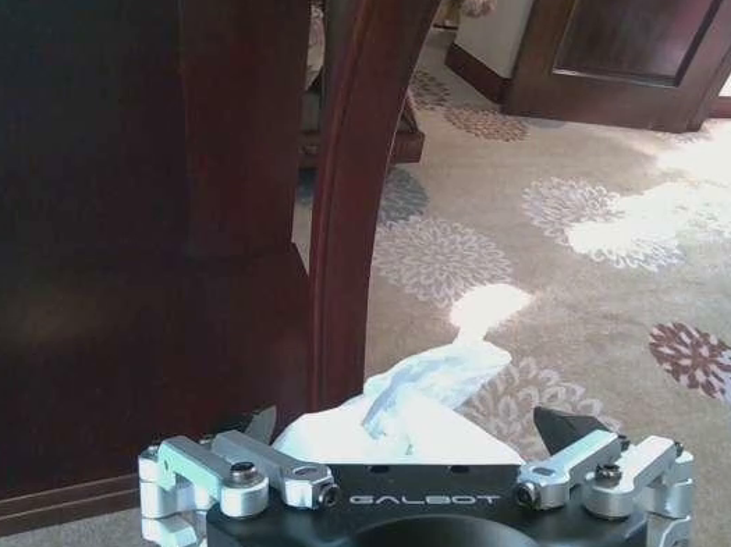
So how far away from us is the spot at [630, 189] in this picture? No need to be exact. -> It's roughly 161 centimetres from the lens.
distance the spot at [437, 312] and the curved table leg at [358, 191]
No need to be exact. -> 53 centimetres
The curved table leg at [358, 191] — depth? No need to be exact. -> It's roughly 57 centimetres from the lens.
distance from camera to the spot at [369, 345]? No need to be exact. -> Roughly 95 centimetres.
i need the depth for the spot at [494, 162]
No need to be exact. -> Approximately 161 centimetres.
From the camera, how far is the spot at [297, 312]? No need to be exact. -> Somewhere near 89 centimetres.
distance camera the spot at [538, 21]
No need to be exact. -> Close to 176 centimetres.
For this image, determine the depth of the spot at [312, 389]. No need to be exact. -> I'd say 69 centimetres.
